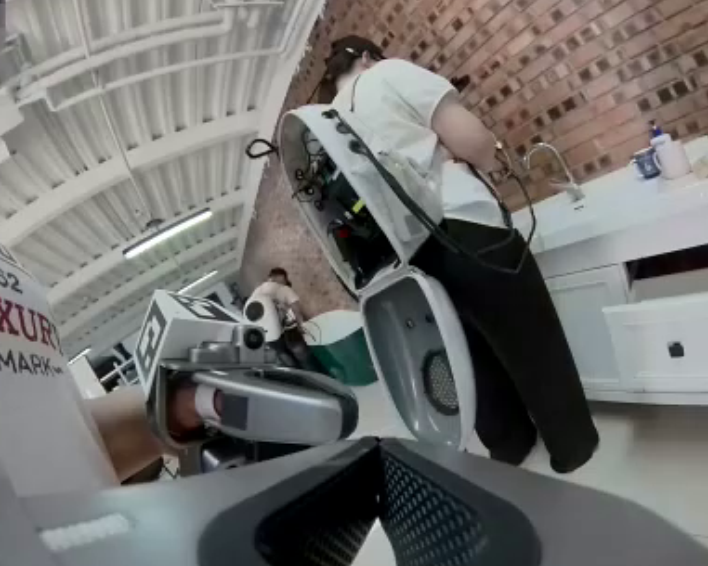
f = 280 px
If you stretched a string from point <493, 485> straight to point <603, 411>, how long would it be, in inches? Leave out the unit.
48.1

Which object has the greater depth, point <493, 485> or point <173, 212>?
point <173, 212>

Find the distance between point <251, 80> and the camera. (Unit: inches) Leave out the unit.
92.8

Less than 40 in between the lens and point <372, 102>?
Yes.

